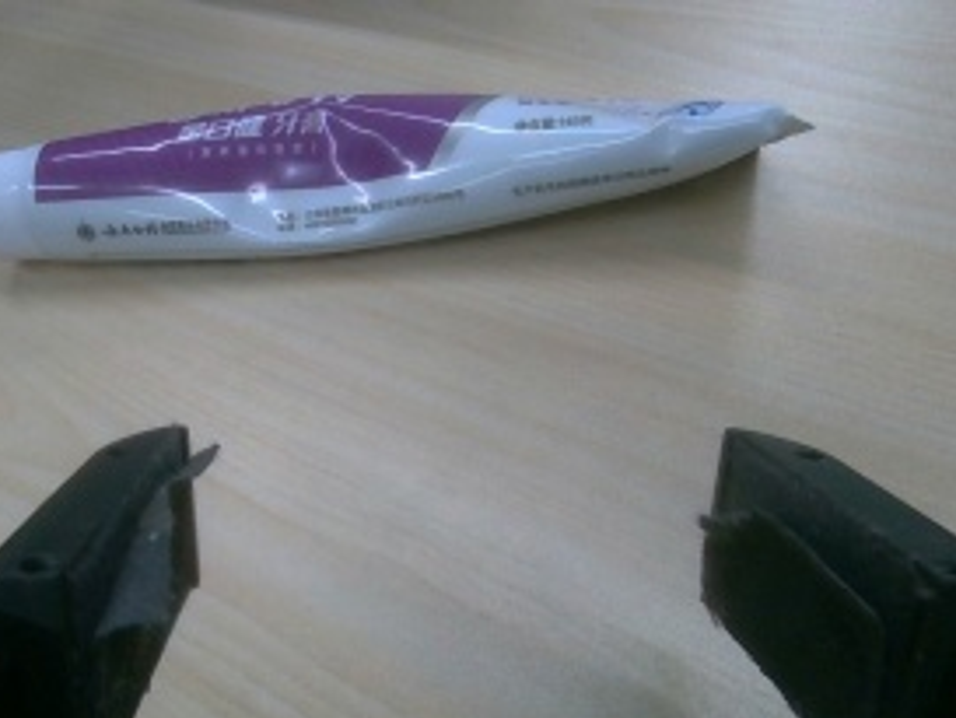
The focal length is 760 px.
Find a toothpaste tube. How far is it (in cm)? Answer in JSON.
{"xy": [355, 166], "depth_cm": 17.8}
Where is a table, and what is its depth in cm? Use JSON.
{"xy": [446, 579], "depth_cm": 14.6}
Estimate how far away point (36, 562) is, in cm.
6.7
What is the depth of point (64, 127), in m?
0.248
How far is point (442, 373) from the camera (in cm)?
17.1
